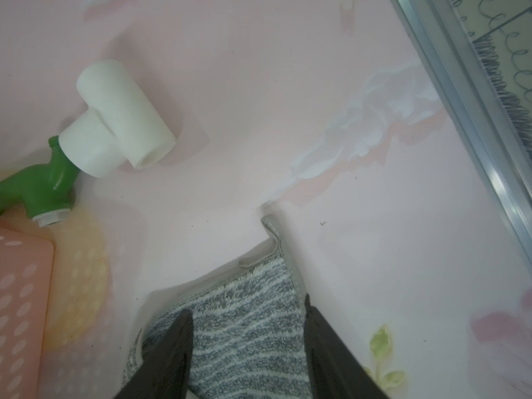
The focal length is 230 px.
**Question:** In the wrist camera's image, what's the vertical gap between the green fitting located at x=39, y=186 and the gripper's pointing direction?
**Answer:** 1.7cm up

**Question:** Along the approach axis only, how far from the fingertips to the green fitting located at x=39, y=186?
(A) 8.8cm (B) 3.0cm (C) 15.0cm (D) 5.1cm
**Answer:** (A)

**Question:** distance gripper fingertips→the white fitting located at x=120, y=130?
(A) 5.0cm (B) 20.8cm (C) 12.9cm (D) 8.0cm
**Answer:** (C)

**Question:** Which way, and how far, should the hand shift sideways to be centered on the green fitting located at x=39, y=186?
(A) 15.4cm left (B) 15.4cm right
**Answer:** (A)

